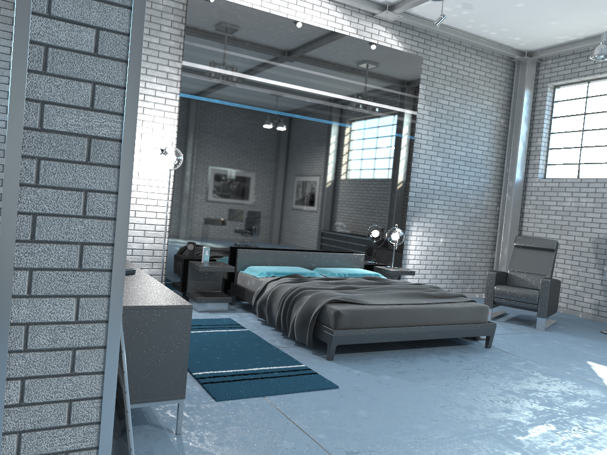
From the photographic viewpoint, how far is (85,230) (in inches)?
55.8

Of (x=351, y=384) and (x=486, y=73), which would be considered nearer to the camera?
(x=351, y=384)

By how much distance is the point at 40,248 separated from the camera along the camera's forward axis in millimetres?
1368

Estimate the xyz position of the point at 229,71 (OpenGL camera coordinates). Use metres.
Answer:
(-0.86, 1.81, -6.10)

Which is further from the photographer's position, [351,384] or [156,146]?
[156,146]

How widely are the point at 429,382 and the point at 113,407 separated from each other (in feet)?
9.72

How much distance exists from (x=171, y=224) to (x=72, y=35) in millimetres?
4656

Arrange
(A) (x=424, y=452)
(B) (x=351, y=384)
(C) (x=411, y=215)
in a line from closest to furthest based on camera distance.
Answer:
(A) (x=424, y=452), (B) (x=351, y=384), (C) (x=411, y=215)

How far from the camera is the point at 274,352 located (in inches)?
171

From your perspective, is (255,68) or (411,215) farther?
(411,215)

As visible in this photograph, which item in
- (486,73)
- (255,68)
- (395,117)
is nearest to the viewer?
(255,68)

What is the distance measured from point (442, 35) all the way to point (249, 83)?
3328 mm

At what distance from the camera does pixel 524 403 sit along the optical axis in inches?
145

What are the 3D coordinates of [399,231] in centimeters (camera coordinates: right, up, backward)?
(129, -5, -710)

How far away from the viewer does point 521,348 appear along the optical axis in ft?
17.5

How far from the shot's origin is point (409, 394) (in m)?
3.65

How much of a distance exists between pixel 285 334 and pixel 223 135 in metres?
2.49

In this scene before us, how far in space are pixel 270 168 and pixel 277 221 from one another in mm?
660

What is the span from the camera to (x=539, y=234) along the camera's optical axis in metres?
8.28

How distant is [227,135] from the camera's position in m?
6.15

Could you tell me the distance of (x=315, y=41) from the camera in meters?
6.61

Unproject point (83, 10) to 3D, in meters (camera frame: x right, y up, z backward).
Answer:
(-0.57, 0.57, -1.37)

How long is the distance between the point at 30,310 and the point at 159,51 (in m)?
5.05
